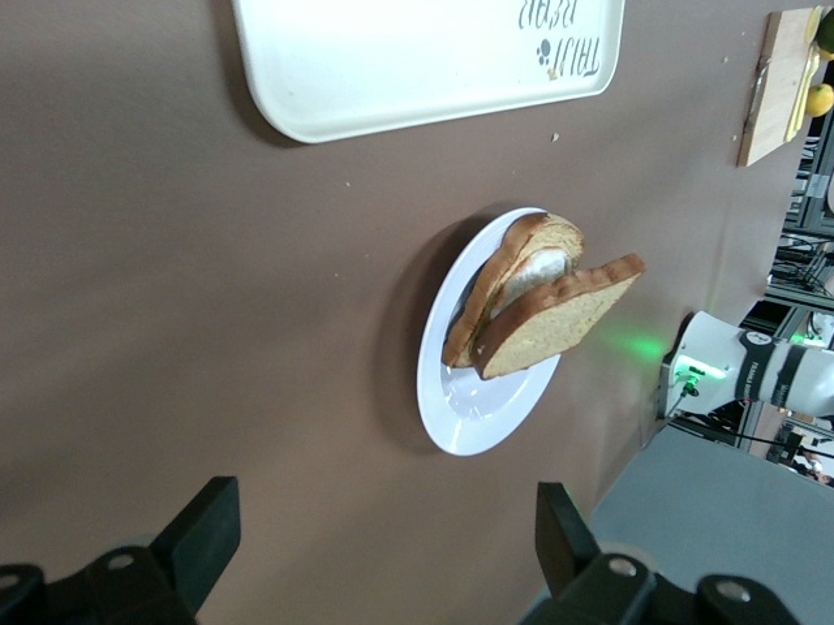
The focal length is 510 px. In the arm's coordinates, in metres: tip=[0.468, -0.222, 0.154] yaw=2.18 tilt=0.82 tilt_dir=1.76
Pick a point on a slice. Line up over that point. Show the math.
Slice: pixel (551, 318)
Where the gripper would land: (192, 357)
Error right in the picture ≈ 0.235 m
Error up in the picture ≈ -0.028 m (measured parallel to the ground, though from here the point appears above the landing spot)
Picture right, in the arm's axes = (cos(yaw), sin(yaw)) = (cos(2.18), sin(2.18)) = (-0.572, 0.820)
Picture up, in the arm's axes = (-sin(yaw), cos(yaw)) = (-0.820, -0.572)
Move = error right · picture right + error up · picture up = 0.235 · (-0.572, 0.820) + (-0.028) · (-0.820, -0.572) = (-0.111, 0.209) m
Target = tip + move = (0.468, -0.222) + (-0.111, 0.209) = (0.357, -0.013) m
Length of the move = √((-0.111)² + 0.209²) = 0.237 m
Lined up to begin with (within 0.02 m)? 0.237 ≥ 0.02, so no
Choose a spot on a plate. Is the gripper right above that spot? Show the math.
Plate: pixel (471, 413)
Where the gripper would land: (192, 357)
Error right in the picture ≈ 0.213 m
Error up in the picture ≈ -0.128 m
Picture right, in the arm's axes = (cos(yaw), sin(yaw)) = (cos(2.18), sin(2.18)) = (-0.572, 0.820)
Picture up, in the arm's axes = (-sin(yaw), cos(yaw)) = (-0.820, -0.572)
Move = error right · picture right + error up · picture up = 0.213 · (-0.572, 0.820) + (-0.128) · (-0.820, -0.572) = (-0.017, 0.248) m
Target = tip + move = (0.468, -0.222) + (-0.017, 0.248) = (0.451, 0.026) m
Length of the move = √((-0.017)² + 0.248²) = 0.249 m
Lined up (within 0.02 m)? 0.249 ≥ 0.02, so no
